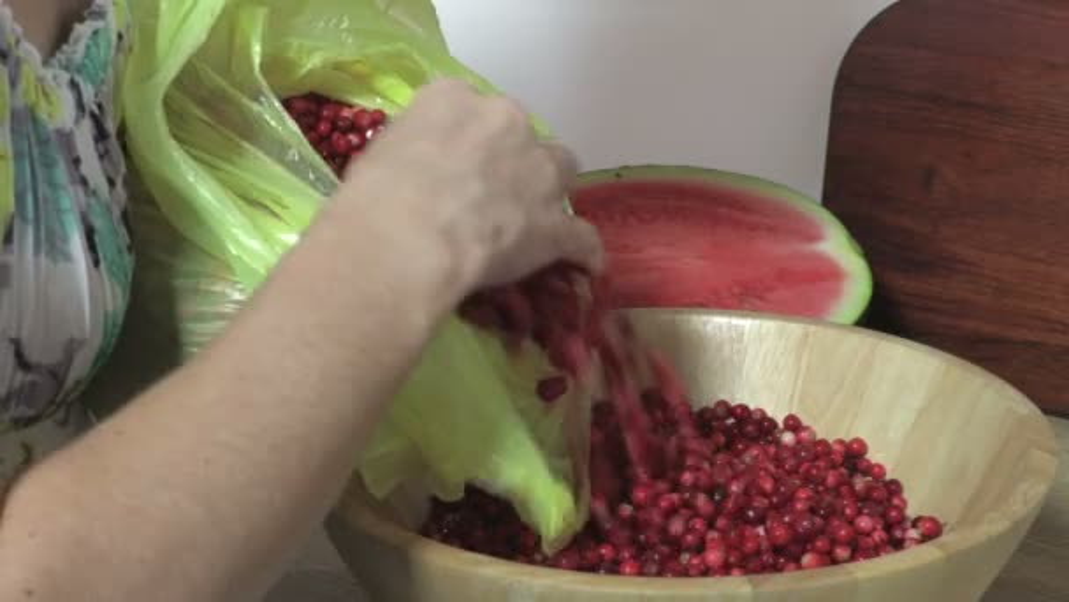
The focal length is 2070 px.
**Would you say the bowl rim is behind point (612, 469), depth-wise, from the camera's view?**
no

**Is point (57, 85) at a shallower depth than point (686, 349)?**
yes

**So is point (139, 324) further from the camera than 340mm, would you say?**
yes

**Give the 3D distance separating the bowl rim located at (734, 583) and point (686, 349).**
about 243mm

**Kindly provide the distance between point (612, 469) and point (139, 324).**
about 207mm

